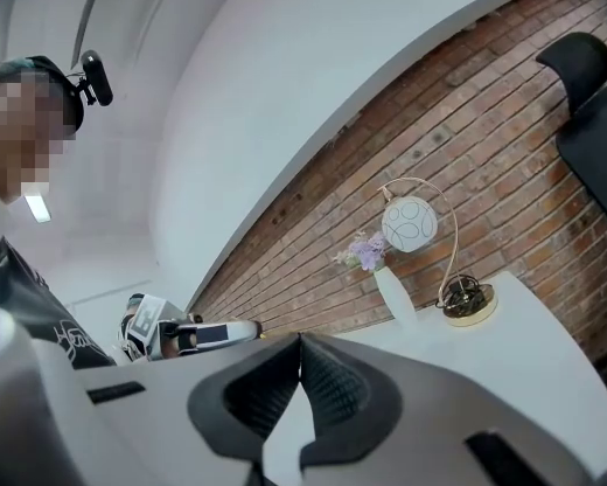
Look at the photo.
Q: Estimate how far from the lens the surface at <209, 217> is.
A: Its depth is about 99.0 cm.
Q: Estimate how far from the lens the surface at <140, 270> is.
A: Its depth is about 210.6 cm.
Q: Estimate how far from the lens the surface at <251, 235> is.
A: Its depth is about 101.0 cm.
